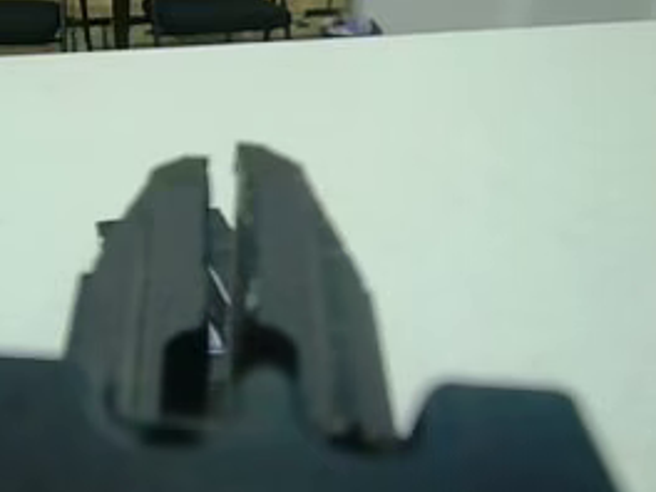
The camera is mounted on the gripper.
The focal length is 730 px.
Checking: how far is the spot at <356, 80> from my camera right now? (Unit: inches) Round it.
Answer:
22in.
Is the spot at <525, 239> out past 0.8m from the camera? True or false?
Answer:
False.
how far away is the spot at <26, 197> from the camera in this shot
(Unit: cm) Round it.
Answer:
36cm.
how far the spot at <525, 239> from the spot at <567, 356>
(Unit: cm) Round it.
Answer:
9cm.
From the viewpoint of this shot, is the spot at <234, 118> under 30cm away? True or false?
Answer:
False.
